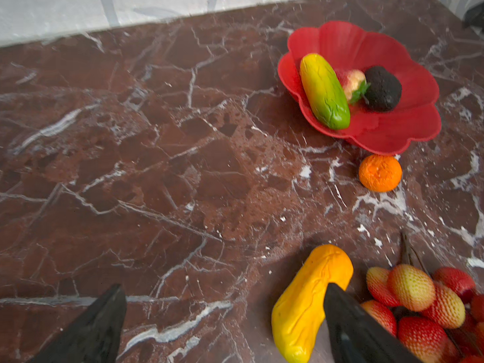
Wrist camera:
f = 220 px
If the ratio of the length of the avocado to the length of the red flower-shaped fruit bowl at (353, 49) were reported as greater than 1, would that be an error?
yes
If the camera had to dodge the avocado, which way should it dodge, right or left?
left
